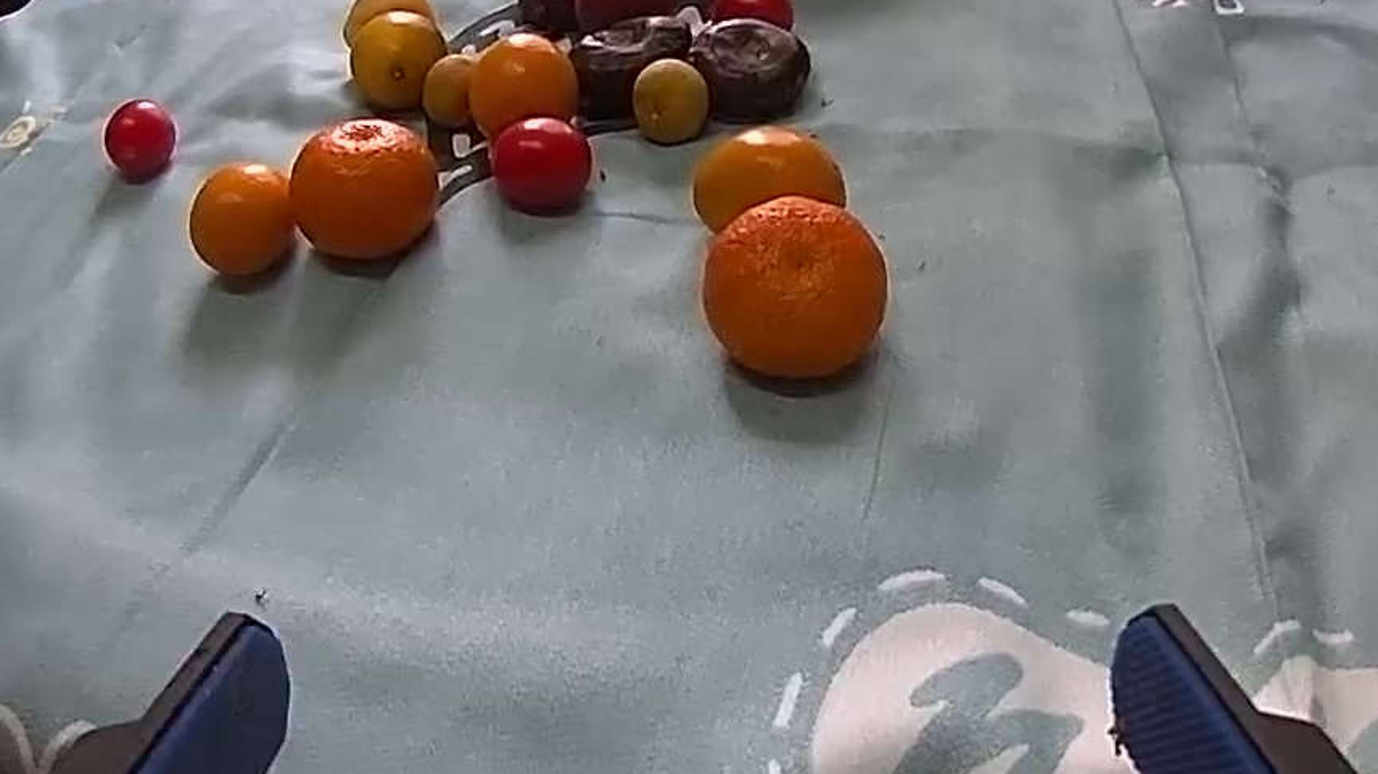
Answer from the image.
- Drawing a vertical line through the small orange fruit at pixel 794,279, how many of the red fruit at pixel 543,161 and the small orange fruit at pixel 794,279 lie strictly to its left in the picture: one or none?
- One.
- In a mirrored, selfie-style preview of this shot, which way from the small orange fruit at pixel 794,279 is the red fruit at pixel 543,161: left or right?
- Right.
